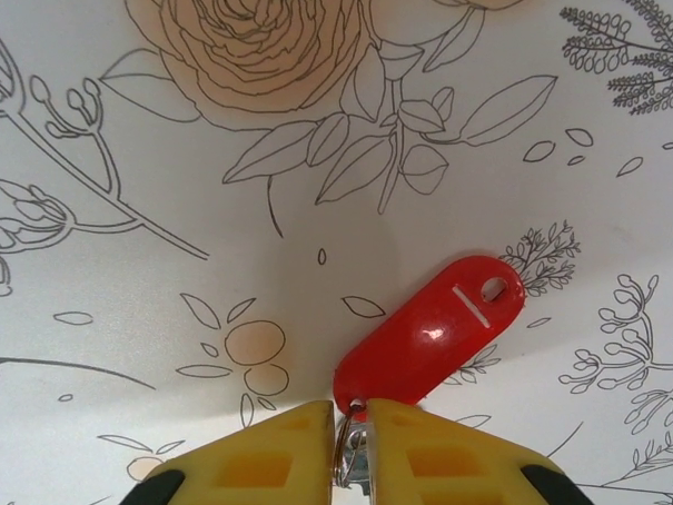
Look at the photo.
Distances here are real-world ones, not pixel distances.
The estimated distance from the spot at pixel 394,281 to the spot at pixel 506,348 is 3.5 cm.
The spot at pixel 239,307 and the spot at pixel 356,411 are 3.6 cm apart.
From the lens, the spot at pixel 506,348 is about 10.2 cm away.
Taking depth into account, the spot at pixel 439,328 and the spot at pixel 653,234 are 5.4 cm apart.
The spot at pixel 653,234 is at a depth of 9.6 cm.
